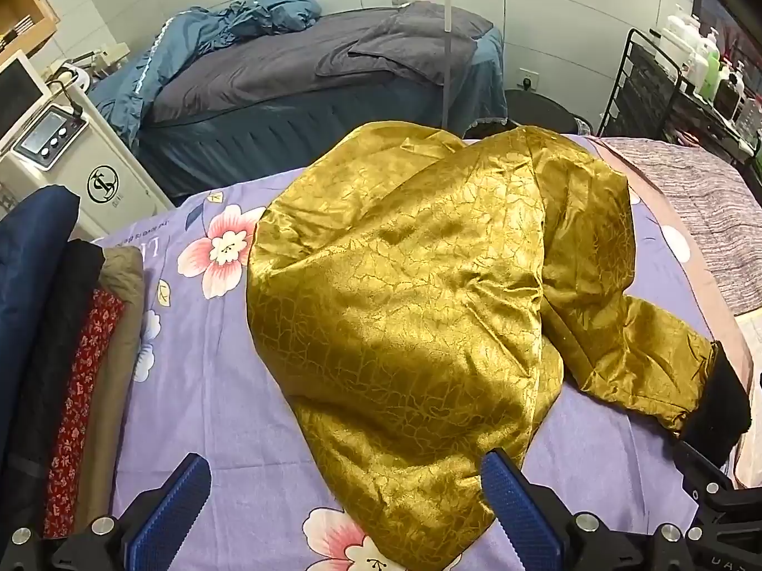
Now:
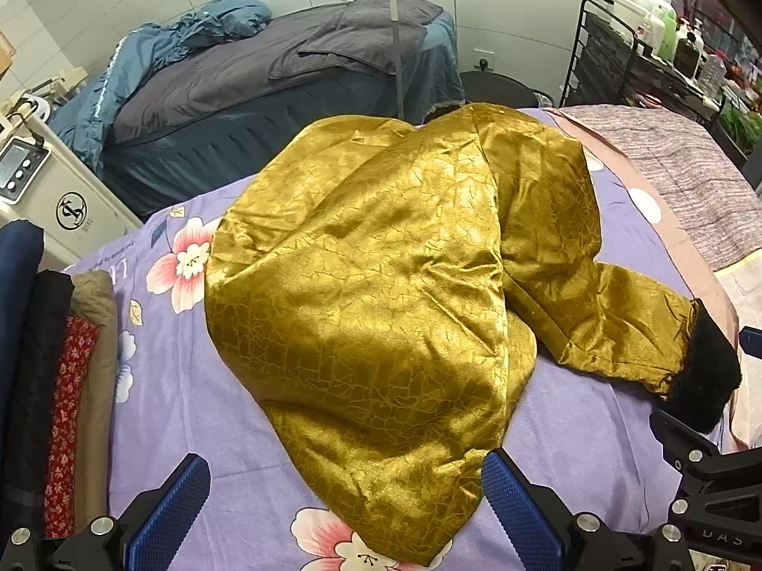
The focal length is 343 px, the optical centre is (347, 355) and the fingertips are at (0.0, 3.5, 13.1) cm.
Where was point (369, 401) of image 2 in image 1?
[404, 409]
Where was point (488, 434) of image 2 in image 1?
[513, 453]
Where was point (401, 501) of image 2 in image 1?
[420, 510]
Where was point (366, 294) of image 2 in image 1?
[413, 303]
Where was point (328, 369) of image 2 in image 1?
[368, 372]
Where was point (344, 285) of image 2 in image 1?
[393, 291]
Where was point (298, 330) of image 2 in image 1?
[343, 331]
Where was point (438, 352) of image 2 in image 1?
[476, 368]
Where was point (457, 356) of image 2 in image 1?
[493, 374]
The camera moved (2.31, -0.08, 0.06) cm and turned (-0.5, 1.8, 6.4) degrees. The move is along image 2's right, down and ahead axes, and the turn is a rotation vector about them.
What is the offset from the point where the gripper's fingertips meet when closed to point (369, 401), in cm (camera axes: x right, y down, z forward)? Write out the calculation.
Match in image 1: (404, 409)
Lens distortion: small
Without the rotation = (404, 409) rotated by (0.5, -1.8, -6.4) degrees = (398, 400)
Shift in x = 398 − 369 = 29 px
Pixels from centre = 398 − 347 = 51 px
Depth = (focal length × move right − pixels from centre × move ahead) ÷ shift = (343 × 2.31 − 51 × 0.06) ÷ 29 = (792.33 − 3.06) ÷ 29 = 789.27 ÷ 29 = 27.2 cm
Right of the camera = (x − centre x) × depth ÷ focal length = (369 − 347) × 27.2 ÷ 343 = 1.7 cm
Down from the camera = (y − centre y) × depth ÷ focal length = (401 − 355) × 27.2 ÷ 343 = 3.6 cm
From the fingertips = (right, down, depth) − fingertips = (1.7, 3.6, 27.2) − (0.0, 3.5, 13.1) = (1.7, 0.1, 14.1) cm
Would the fingertips close on that exact spot? no
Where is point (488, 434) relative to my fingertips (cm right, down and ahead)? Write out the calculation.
Match in image 1: (513, 453)
Lens distortion: too large to triangulate
Depth ≈ 26.0 cm
Right of the camera ≈ 11.6 cm
Down from the camera ≈ 6.5 cm
From the fingertips = (right, down, depth) − fingertips = (11.6, 6.5, 26.0) − (0.0, 3.5, 13.1) = (11.6, 3.0, 12.9) cm
Would the fingertips close on that exact spot? no
